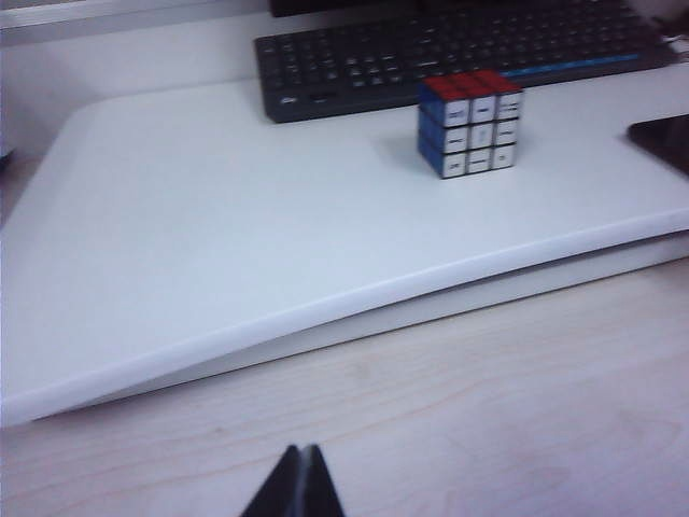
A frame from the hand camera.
Give me the direct distance from the cube at [468, 123] to the phone at [668, 140].
[A] 7.8cm
[B] 15.2cm

[B] 15.2cm

Camera distance of the cube at [468, 123]?
[A] 85.4cm
[B] 53.5cm
[C] 136.5cm
[D] 33.5cm

[D] 33.5cm

How far off is the spot at [561, 380] from whoever took this picture?
[A] 19.0cm
[B] 38.2cm
[C] 27.0cm

[C] 27.0cm

How far is it from the spot at [297, 312] over to the spot at [210, 319]?
[A] 6.8cm
[B] 4.5cm

[B] 4.5cm

How much farther than the phone at [668, 140] is the spot at [578, 98] from the camera?
[A] 9.5cm
[B] 4.3cm

[A] 9.5cm

